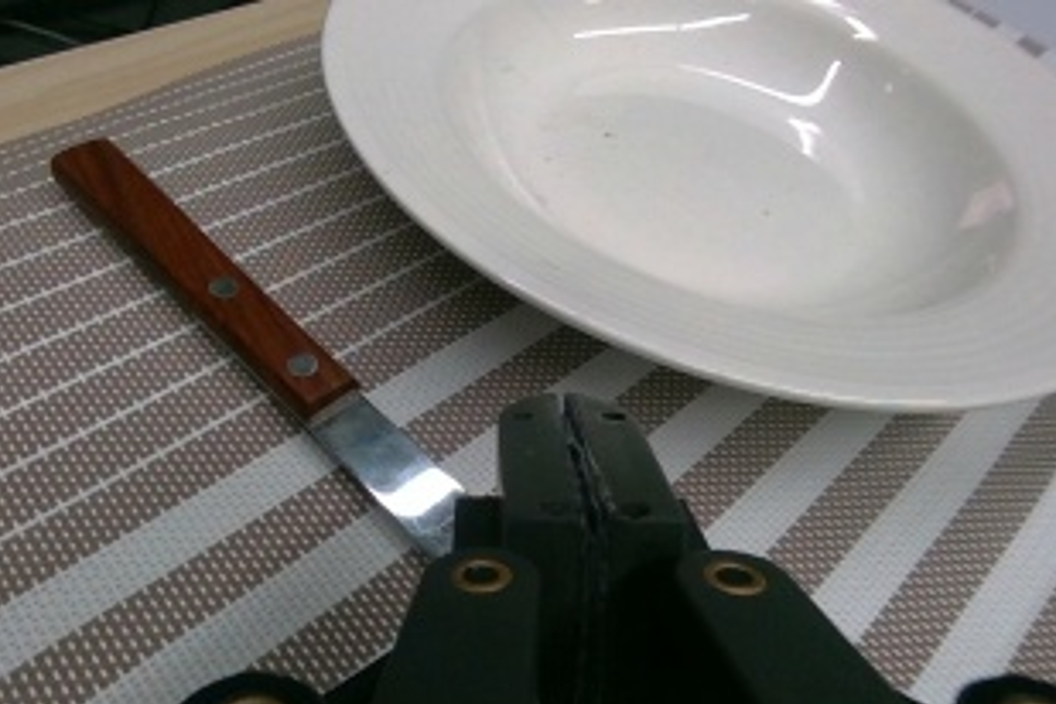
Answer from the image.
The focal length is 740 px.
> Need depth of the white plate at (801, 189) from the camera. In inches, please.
about 8.4in
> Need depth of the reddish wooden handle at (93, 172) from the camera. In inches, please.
about 7.0in
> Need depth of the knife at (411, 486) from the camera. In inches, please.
about 5.6in
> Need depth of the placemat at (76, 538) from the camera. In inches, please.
about 5.2in
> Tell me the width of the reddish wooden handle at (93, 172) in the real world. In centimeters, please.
about 1.3cm
